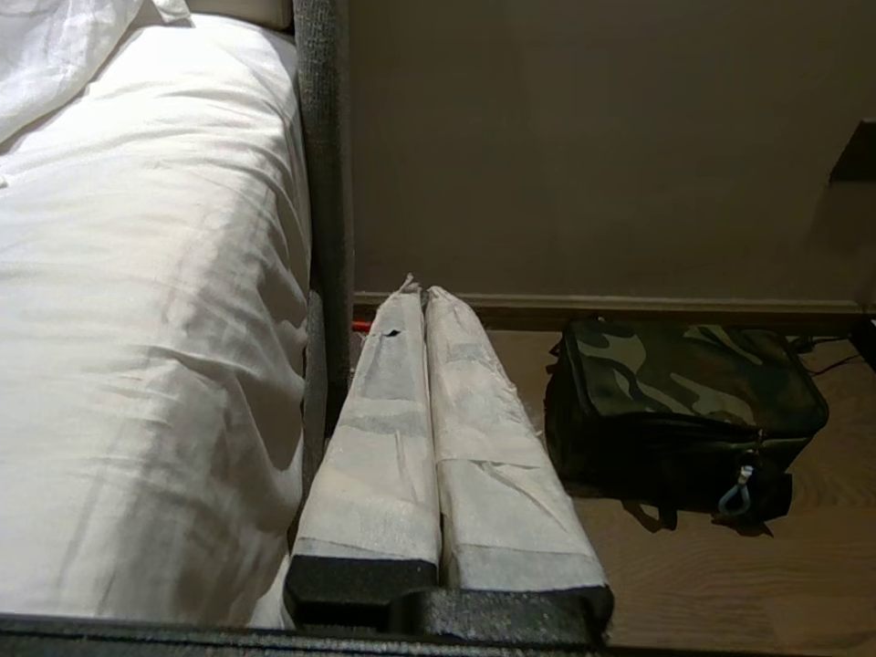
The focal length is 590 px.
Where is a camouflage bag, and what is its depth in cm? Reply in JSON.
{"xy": [683, 402], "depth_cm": 75.0}
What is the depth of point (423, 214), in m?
0.959
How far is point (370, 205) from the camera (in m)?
0.948
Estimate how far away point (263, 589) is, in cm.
39.3
